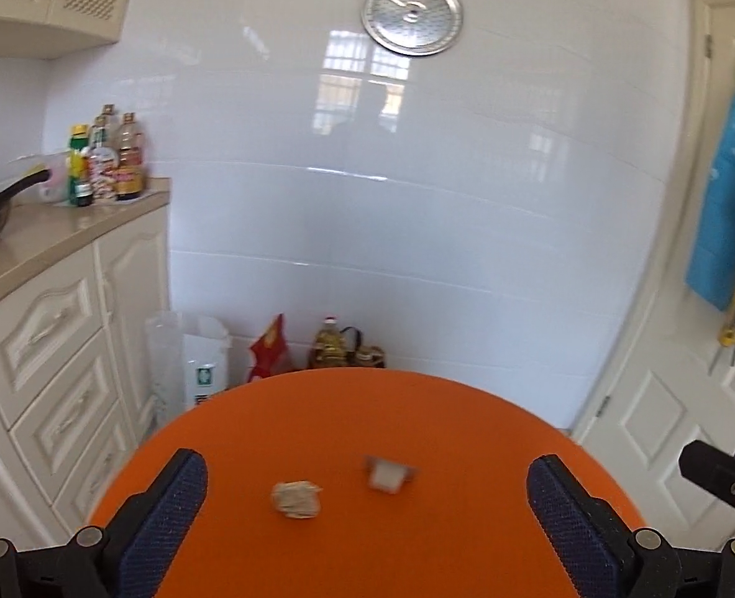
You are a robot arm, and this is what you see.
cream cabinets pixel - (53, 357)
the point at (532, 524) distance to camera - 0.347 m
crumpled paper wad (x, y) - (296, 498)
